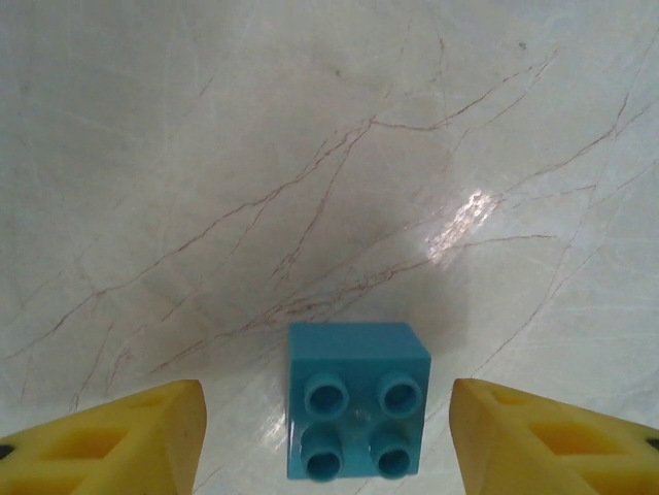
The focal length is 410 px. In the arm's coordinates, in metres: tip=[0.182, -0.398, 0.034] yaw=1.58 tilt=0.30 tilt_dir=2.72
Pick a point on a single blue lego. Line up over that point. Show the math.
Single blue lego: at (357, 400)
Where the gripper would land: (327, 402)
Offset right in the picture ≈ 0.007 m
Offset up in the picture ≈ 0.002 m
Picture right, in the arm's axes = (cos(yaw), sin(yaw)) = (cos(1.58), sin(1.58)) = (-0.009, 1.000)
Picture up, in the arm's axes = (-sin(yaw), cos(yaw)) = (-1.000, -0.009)
Move = offset right * picture right + offset up * picture up = 0.007 * (-0.009, 1.000) + 0.002 * (-1.000, -0.009) = (-0.002, 0.007) m
Target = tip + move = (0.182, -0.398) + (-0.002, 0.007) = (0.180, -0.391) m
Distance to move = sqrt((-0.002)^2 + 0.007^2) = 0.007 m
Lined up to begin with (within 0.02 m)? 0.007 < 0.02, so yes
